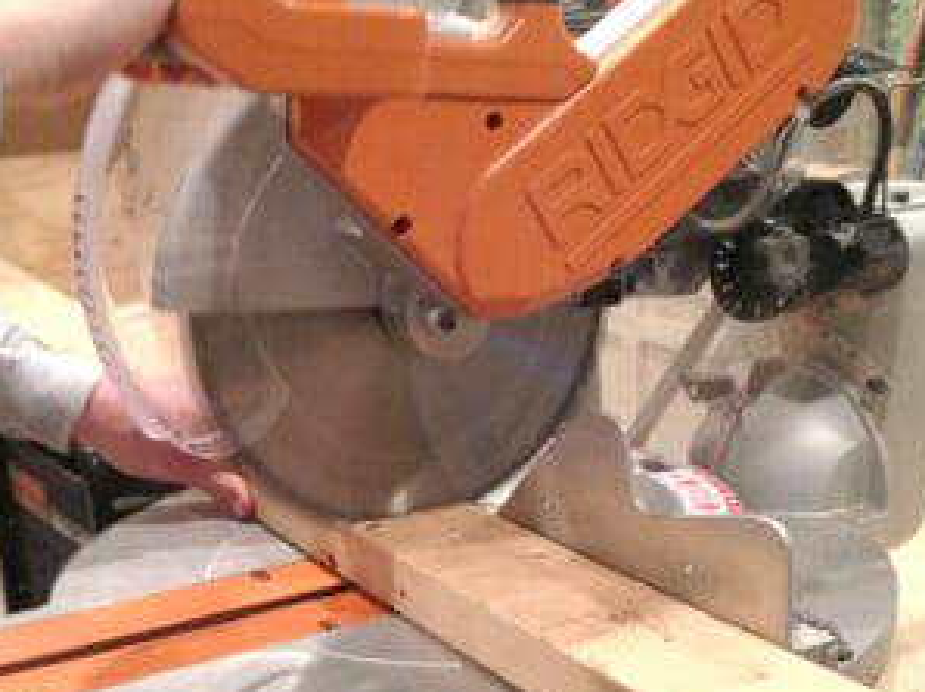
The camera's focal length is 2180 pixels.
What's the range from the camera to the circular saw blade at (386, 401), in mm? Around 1615 mm.
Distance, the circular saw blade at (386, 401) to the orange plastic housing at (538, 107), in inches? Around 12.1 in.
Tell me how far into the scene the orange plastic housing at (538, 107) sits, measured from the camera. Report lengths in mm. Around 1386 mm.
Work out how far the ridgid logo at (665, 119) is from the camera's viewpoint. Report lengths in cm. Around 143.4 cm.
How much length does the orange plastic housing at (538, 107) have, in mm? Around 426 mm.
